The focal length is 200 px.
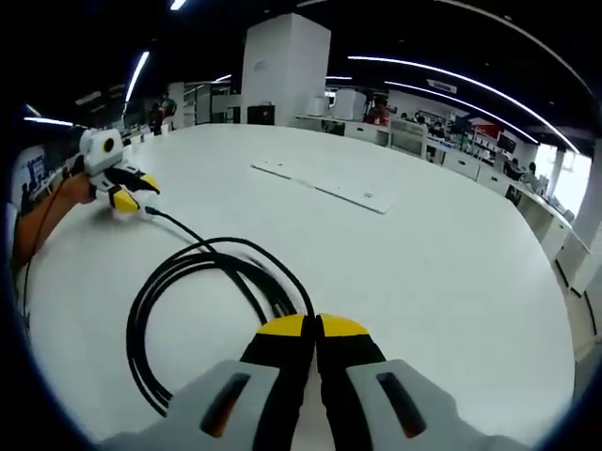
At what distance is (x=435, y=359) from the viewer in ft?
0.35

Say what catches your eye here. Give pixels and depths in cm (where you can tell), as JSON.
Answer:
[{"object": "cable", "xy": [188, 301]}, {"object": "flat strip", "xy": [324, 186], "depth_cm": 34.8}]

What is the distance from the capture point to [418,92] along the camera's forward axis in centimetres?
443.5

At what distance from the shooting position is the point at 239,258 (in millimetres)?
174

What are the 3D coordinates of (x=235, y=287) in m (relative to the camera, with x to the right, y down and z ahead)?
(-0.066, 0.050, 0.158)

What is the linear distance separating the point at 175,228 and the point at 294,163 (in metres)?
0.31

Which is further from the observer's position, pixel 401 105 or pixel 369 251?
pixel 401 105

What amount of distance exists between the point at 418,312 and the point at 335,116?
254.1 cm

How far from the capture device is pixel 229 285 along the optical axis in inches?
6.29

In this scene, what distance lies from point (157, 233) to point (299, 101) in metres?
3.14

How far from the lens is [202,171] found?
0.39 m

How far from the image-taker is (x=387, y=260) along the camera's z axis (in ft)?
0.67

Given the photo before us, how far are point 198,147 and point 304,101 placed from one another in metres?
2.73

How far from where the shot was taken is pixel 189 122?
4.93 meters

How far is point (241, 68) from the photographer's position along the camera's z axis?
8.107ft

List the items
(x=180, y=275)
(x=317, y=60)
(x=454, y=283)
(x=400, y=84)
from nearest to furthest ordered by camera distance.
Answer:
(x=180, y=275) < (x=454, y=283) < (x=317, y=60) < (x=400, y=84)

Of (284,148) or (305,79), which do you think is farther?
(305,79)

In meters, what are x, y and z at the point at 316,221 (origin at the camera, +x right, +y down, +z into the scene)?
(0.006, -0.011, 0.255)
